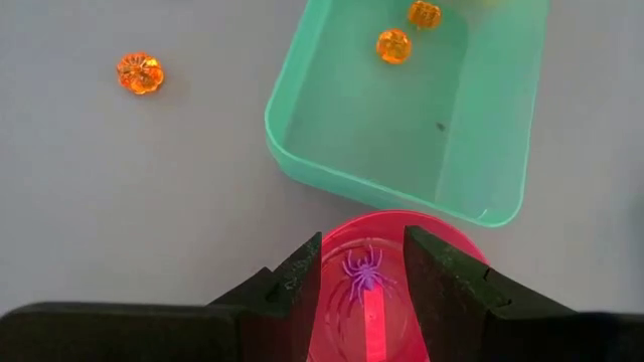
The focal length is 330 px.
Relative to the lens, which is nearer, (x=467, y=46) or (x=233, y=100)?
(x=233, y=100)

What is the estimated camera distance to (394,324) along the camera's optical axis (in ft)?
0.644

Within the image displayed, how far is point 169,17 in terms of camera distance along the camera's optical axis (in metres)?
0.202

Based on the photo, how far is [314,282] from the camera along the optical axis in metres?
0.088

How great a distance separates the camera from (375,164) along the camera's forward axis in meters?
0.216

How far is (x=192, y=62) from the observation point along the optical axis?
201 millimetres

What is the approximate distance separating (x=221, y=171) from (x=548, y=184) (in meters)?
0.237

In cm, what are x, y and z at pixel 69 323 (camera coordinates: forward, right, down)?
(3.6, -2.8, 1.5)

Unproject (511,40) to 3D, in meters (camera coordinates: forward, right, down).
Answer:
(0.207, 0.120, -0.092)

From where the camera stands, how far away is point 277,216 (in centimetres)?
19.7

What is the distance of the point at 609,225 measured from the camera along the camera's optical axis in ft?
0.823

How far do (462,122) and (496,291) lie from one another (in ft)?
0.631

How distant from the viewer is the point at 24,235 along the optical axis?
0.545 feet

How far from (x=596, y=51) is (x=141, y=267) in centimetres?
38.7

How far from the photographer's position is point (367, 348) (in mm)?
190

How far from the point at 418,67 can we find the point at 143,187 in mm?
199

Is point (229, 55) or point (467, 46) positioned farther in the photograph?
point (467, 46)

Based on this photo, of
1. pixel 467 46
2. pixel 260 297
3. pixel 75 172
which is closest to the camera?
pixel 260 297

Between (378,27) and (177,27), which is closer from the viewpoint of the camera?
(177,27)

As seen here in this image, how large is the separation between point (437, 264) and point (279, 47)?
0.186m

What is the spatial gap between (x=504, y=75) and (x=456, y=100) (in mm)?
39

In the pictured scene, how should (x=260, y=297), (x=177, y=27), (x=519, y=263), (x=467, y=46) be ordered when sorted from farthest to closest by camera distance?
(x=467, y=46)
(x=519, y=263)
(x=177, y=27)
(x=260, y=297)

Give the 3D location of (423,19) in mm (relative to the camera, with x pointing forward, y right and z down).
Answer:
(232, 70, -118)
